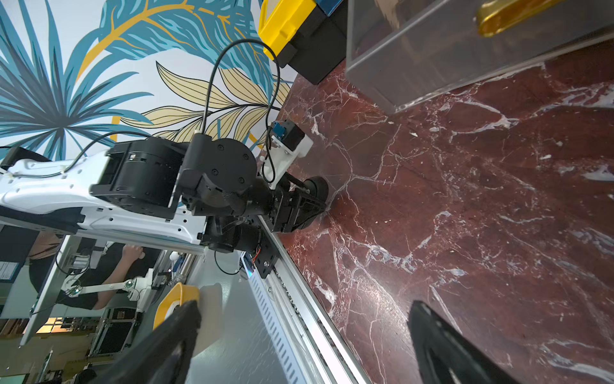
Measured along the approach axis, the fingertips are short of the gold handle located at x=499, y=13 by 6.1 centimeters.
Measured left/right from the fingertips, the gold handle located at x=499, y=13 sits 9.1 centimeters to the right.
